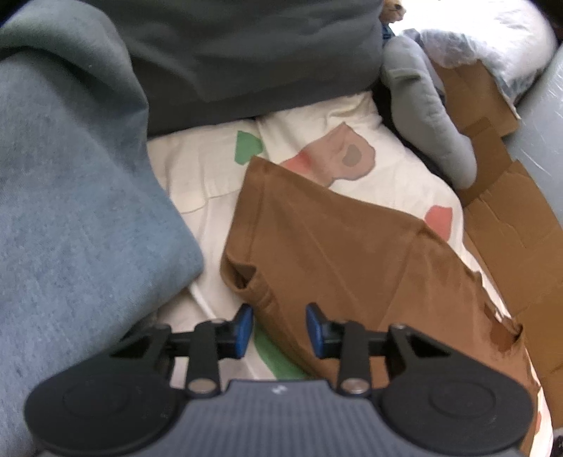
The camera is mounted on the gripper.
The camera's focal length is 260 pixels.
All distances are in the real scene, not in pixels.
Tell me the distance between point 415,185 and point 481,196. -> about 32.2cm
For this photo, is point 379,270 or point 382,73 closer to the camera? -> point 379,270
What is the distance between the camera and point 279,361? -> about 16.7cm
